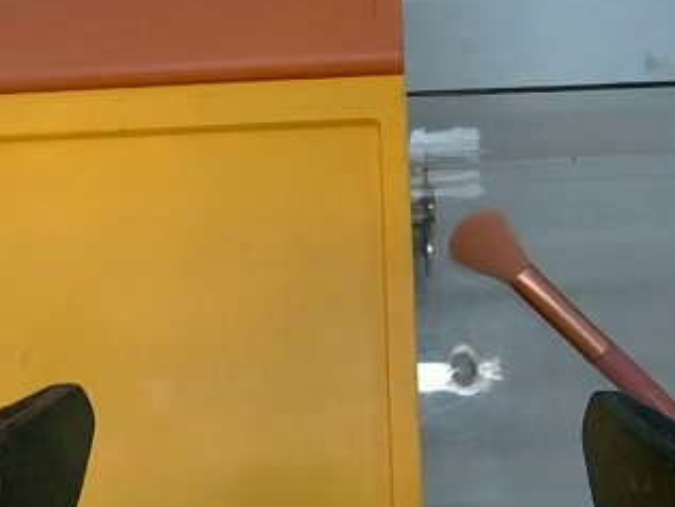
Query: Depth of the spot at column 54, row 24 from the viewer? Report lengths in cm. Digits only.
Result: 26.9
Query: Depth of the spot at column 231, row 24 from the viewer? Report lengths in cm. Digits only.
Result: 26.3
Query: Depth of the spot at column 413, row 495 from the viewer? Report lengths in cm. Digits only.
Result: 21.9
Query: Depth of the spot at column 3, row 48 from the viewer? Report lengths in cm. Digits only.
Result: 26.7
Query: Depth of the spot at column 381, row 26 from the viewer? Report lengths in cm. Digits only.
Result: 25.8
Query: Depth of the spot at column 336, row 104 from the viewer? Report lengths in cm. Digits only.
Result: 25.3
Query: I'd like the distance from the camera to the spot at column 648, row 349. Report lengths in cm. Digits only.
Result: 45.2
